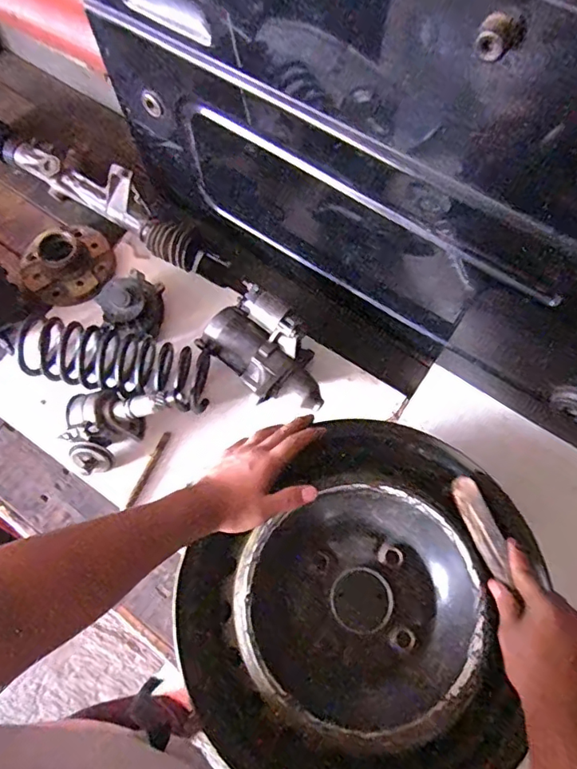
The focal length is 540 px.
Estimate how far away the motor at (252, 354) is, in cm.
76.1
